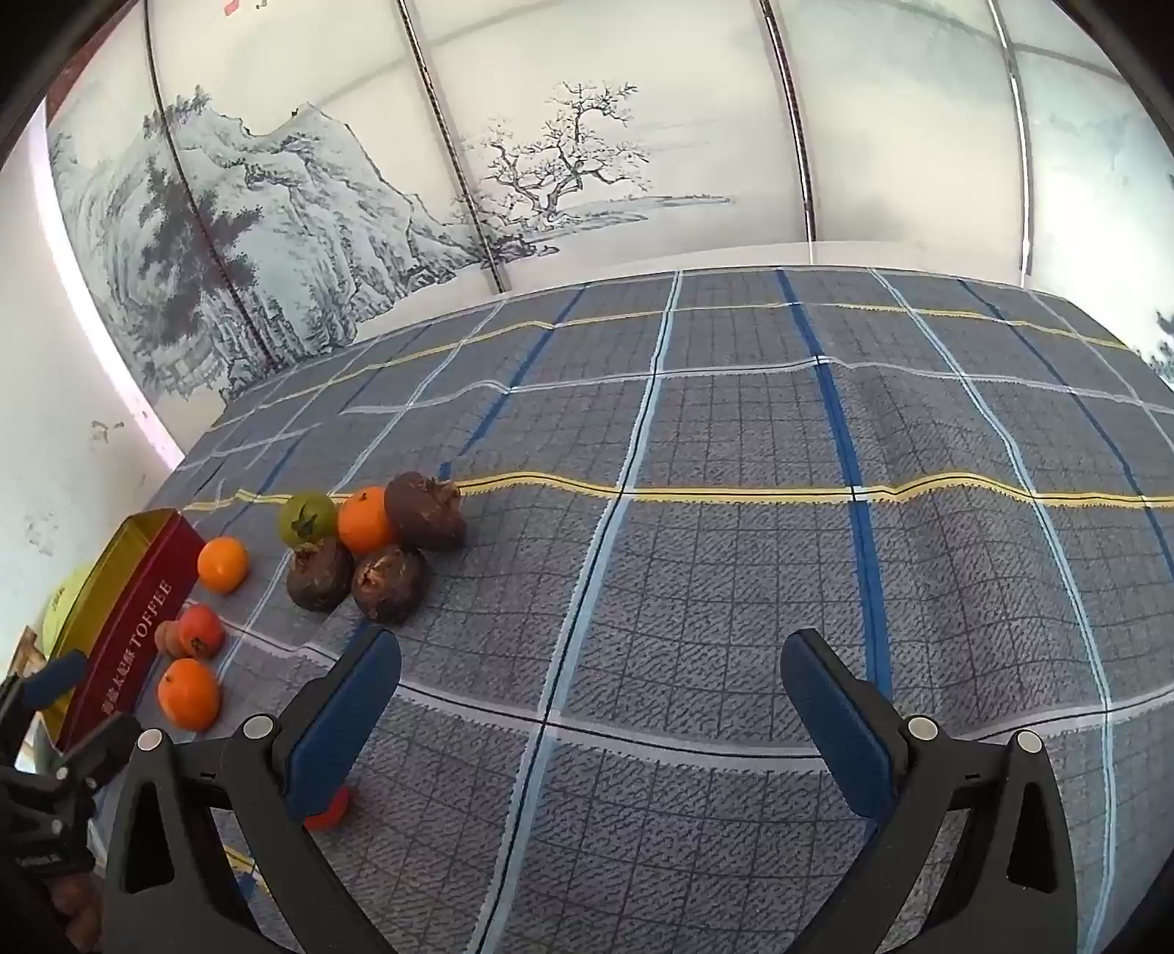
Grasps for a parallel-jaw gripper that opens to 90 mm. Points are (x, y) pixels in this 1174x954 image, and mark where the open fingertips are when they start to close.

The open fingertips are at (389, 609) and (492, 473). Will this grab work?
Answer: No

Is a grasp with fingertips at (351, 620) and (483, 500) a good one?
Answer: Yes

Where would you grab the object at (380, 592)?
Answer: [[347, 597], [484, 505]]

